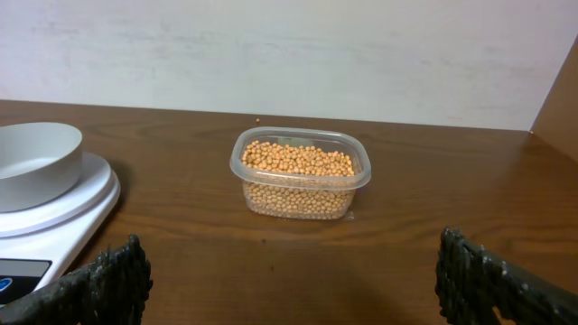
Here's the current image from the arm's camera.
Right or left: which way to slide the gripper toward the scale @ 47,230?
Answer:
left
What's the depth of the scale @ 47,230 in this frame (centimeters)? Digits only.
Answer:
28.2
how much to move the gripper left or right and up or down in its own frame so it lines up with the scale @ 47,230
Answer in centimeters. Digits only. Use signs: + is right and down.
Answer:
(-23.3, 10.7)
